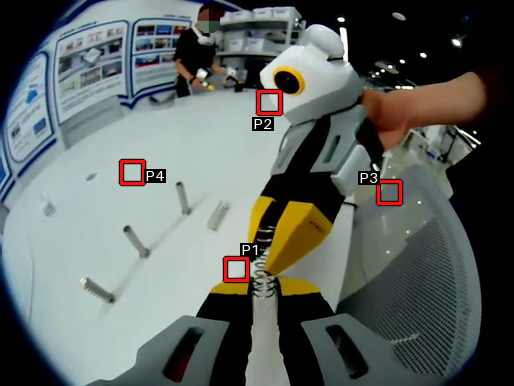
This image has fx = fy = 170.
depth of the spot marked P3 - 24.2 centimetres
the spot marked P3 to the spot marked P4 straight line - 53.6 centimetres
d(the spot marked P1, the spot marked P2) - 103.7 centimetres
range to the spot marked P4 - 31.5 centimetres
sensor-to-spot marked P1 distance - 19.8 centimetres
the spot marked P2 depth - 96.8 centimetres
